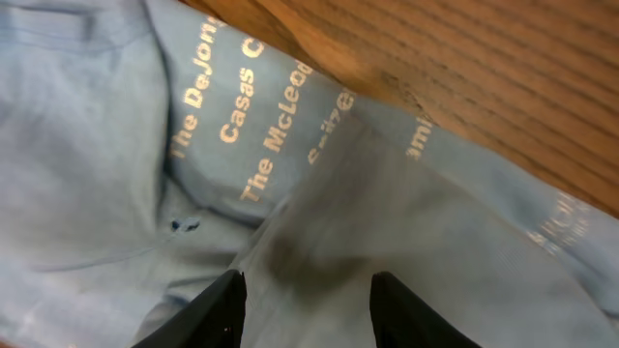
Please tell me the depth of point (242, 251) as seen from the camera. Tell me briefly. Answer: It's roughly 12.9cm from the lens.
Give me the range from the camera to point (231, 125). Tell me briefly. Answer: About 13.4cm from the camera.
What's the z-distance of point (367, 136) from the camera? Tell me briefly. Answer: I'd estimate 12.7cm.
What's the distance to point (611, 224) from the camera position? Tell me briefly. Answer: Point (611, 224) sits about 11.6cm away.
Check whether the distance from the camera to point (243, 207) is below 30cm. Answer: yes
